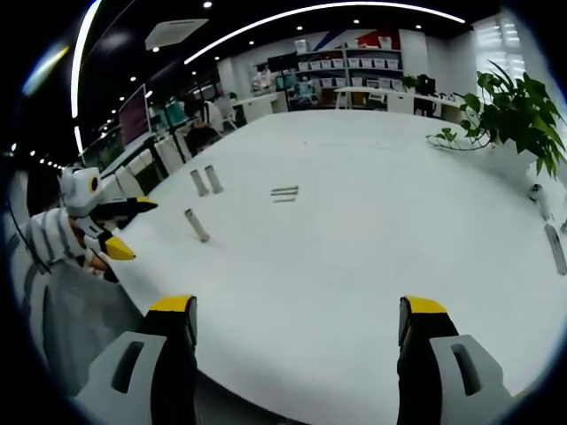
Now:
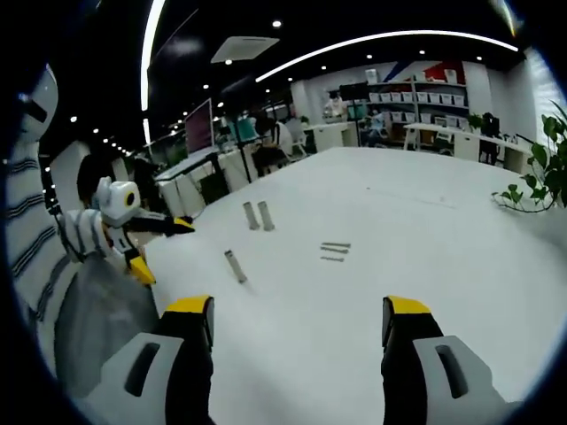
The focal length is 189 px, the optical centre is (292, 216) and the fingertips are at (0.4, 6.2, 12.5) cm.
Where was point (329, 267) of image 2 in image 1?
[282, 209]
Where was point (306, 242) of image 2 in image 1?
[257, 192]
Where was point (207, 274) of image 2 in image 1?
[174, 240]
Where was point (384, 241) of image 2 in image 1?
[328, 180]
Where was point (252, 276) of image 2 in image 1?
[213, 234]
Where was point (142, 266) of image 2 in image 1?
[118, 243]
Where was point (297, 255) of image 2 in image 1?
[251, 205]
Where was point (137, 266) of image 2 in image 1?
[114, 245]
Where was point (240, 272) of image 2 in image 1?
[202, 231]
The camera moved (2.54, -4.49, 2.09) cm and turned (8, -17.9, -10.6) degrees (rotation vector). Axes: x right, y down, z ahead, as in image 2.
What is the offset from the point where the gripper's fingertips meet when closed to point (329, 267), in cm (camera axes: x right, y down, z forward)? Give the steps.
Match in image 1: (282, 209)
Lens distortion: too large to triangulate
Estimated depth ≈ 28.9 cm
Right of the camera ≈ 5.9 cm
Down from the camera ≈ 8.1 cm
Offset = (right, down, depth) - fingertips = (5.9, 8.1, 28.9) - (0.4, 6.2, 12.5) = (5.5, 1.9, 16.4) cm
Between the fingers? no
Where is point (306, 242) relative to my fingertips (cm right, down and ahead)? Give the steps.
Match in image 1: (257, 192)
Lens distortion: small
Corrected for the turn = (257, 192) rotated by (-8, 17.9, 10.6) degrees = (319, 218)
Disparity in y = 218 - 242 = -24 px
Pixels from centre = 218 - 216 = 2 px
Depth = (focal length * move down - pixels from centre * move ahead) / disparity = (189 * (-4.49) - 2 * 2.09) / (-24) = (-848.61 - 4.18) / (-24) = -852.79 / (-24) = 35.5 cm
Right of the camera ≈ 2.8 cm
Down from the camera ≈ 4.8 cm
Offset = (right, down, depth) - fingertips = (2.8, 4.8, 35.5) - (0.4, 6.2, 12.5) = (2.4, -1.4, 23.0) cm
Between the fingers? no
